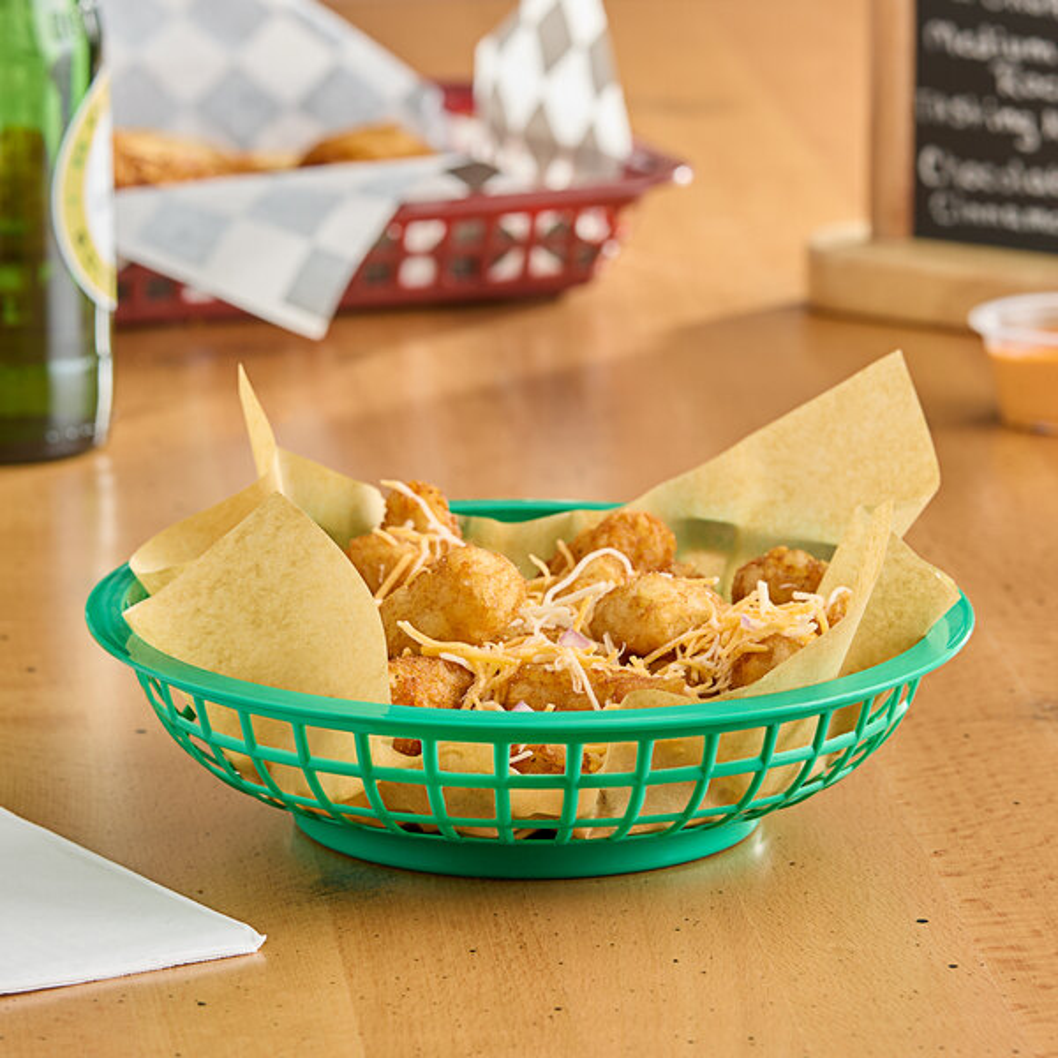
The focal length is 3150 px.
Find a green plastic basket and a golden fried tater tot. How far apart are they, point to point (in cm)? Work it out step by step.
Green plastic basket: pixel (566, 840), depth ~ 72.8 cm
Golden fried tater tot: pixel (572, 699), depth ~ 73.5 cm
Gap in the image plane ~ 3.2 cm
Depth gap = 73.5 - 72.8 = 0.7 cm
Straight-line distance = sqrt(gap in the image plane**2 + depth gap**2) = sqrt(3.2**2 + 0.7**2) = 3.3 cm
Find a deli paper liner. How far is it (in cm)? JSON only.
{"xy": [711, 515], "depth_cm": 86.5}
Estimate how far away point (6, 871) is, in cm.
76.5
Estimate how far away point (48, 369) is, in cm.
118.3
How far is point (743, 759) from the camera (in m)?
0.720
